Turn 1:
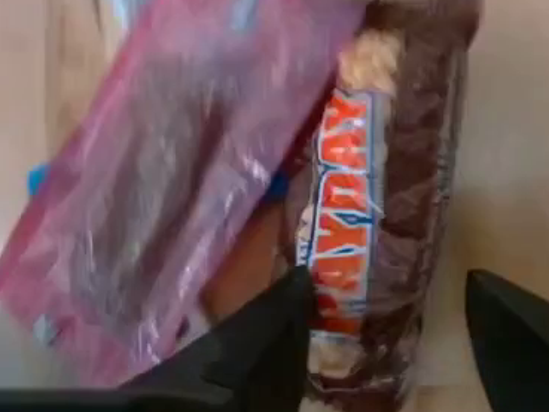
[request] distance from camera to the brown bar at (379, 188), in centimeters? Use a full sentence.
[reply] Seen from the camera, the brown bar at (379, 188) lies at a depth of 10.0 cm.
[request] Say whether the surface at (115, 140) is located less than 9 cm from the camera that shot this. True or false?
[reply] false
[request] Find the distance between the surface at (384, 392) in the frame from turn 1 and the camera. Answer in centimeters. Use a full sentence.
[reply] The surface at (384, 392) in the frame from turn 1 is at a depth of 10.3 cm.
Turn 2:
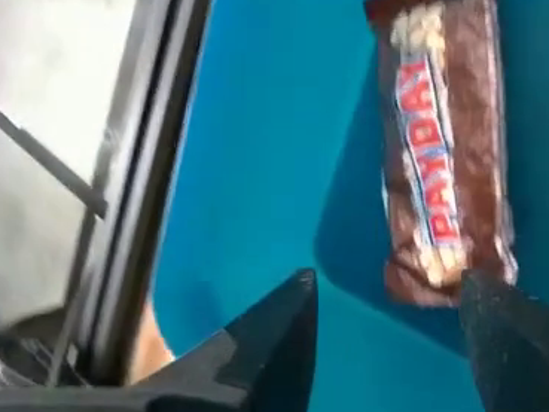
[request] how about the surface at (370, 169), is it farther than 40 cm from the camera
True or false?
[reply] false
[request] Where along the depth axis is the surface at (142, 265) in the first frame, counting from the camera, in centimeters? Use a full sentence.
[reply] The distance from the camera to the surface at (142, 265) in the first frame is 12.7 cm.
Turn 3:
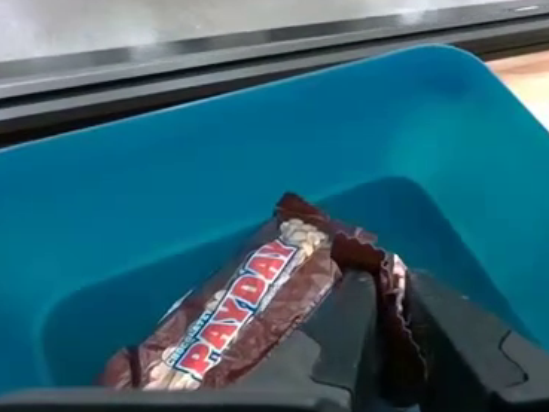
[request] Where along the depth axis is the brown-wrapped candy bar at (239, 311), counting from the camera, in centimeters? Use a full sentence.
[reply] Relative to the camera, the brown-wrapped candy bar at (239, 311) sits at a depth of 16.3 cm.
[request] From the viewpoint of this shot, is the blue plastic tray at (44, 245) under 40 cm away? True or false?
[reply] true
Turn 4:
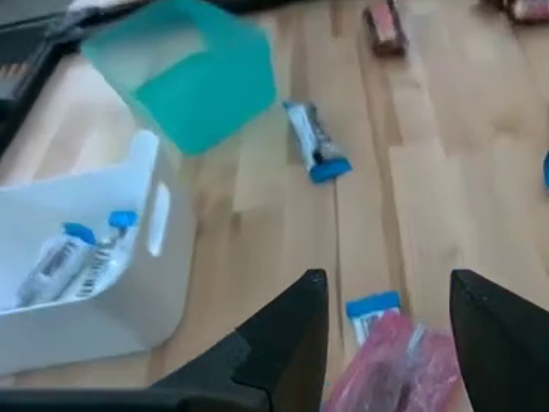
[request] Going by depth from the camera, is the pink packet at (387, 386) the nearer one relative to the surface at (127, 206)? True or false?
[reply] true
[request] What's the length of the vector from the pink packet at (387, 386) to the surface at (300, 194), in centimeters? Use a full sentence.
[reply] In the real scene, the pink packet at (387, 386) and the surface at (300, 194) are separated by 17.6 cm, point to point.
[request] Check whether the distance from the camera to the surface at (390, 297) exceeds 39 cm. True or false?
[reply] false
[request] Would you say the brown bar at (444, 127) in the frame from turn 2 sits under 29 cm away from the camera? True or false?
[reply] true
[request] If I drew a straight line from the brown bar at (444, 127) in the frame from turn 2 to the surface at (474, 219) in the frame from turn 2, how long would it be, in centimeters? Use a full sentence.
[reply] The brown bar at (444, 127) in the frame from turn 2 and the surface at (474, 219) in the frame from turn 2 sit about 2.7 cm from each other.
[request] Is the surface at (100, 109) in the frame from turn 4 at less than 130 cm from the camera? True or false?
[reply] true
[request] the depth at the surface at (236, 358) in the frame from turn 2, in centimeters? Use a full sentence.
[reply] The surface at (236, 358) in the frame from turn 2 is at a depth of 6.7 cm.
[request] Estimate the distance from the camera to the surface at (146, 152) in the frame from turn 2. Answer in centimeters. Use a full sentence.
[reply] In camera coordinates, the surface at (146, 152) in the frame from turn 2 has a depth of 22.0 cm.
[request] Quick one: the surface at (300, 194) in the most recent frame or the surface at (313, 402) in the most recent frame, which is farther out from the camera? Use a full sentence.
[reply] Comparing the surface at (300, 194) in the most recent frame and the surface at (313, 402) in the most recent frame, the more distant object is the surface at (300, 194) in the most recent frame.
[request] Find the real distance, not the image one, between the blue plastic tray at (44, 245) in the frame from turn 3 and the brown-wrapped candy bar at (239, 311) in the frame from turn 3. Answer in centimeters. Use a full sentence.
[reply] The Euclidean distance from the blue plastic tray at (44, 245) in the frame from turn 3 to the brown-wrapped candy bar at (239, 311) in the frame from turn 3 measures 6.6 cm.
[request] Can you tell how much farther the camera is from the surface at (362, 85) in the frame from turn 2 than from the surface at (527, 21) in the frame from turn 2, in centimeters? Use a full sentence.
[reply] How much farther the surface at (362, 85) in the frame from turn 2 is than the surface at (527, 21) in the frame from turn 2 from the camera: 3.5 cm.
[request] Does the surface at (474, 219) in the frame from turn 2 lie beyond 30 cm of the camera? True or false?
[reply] false
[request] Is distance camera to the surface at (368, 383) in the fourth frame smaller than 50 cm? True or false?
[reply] true
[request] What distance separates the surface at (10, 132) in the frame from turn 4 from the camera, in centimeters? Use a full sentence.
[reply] The camera sees the surface at (10, 132) in the frame from turn 4 at a depth of 57.2 cm.
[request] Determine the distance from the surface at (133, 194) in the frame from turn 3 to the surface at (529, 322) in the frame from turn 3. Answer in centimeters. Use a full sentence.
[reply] A straight line from the surface at (133, 194) in the frame from turn 3 to the surface at (529, 322) in the frame from turn 3 would be 15.8 cm long.
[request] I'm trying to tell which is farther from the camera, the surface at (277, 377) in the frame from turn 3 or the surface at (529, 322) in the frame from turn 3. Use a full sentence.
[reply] Between the surface at (277, 377) in the frame from turn 3 and the surface at (529, 322) in the frame from turn 3, the one lying at greater depth is the surface at (529, 322) in the frame from turn 3.
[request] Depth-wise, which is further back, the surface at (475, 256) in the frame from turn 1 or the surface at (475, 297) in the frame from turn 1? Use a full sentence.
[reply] Given the surface at (475, 256) in the frame from turn 1 and the surface at (475, 297) in the frame from turn 1, the farther one from the lens is the surface at (475, 256) in the frame from turn 1.
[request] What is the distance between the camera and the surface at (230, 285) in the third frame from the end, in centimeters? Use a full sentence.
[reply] The depth of the surface at (230, 285) in the third frame from the end is 16.3 cm.
